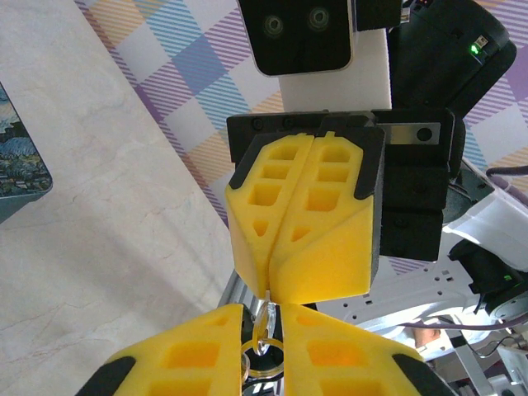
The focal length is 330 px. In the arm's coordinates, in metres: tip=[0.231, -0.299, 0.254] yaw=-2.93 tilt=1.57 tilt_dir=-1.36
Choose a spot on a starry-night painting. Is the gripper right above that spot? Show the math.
Starry-night painting: pixel (16, 156)
Going straight down, the gripper lands at: (262, 321)
Offset right in the picture ≈ -0.100 m
Offset up in the picture ≈ 0.163 m
Picture right, in the arm's axes = (cos(yaw), sin(yaw)) = (cos(-2.93), sin(-2.93)) = (-0.978, -0.210)
Picture up, in the arm's axes = (-sin(yaw), cos(yaw)) = (0.210, -0.978)
Move = offset right · picture right + offset up · picture up = -0.100 · (-0.978, -0.210) + 0.163 · (0.210, -0.978) = (0.132, -0.138) m
Goal = tip + move = (0.231, -0.299) + (0.132, -0.138) = (0.363, -0.437) m
Length of the move = √(0.132² + (-0.138)²) = 0.191 m
Lined up (within 0.02 m)? 0.191 ≥ 0.02, so no
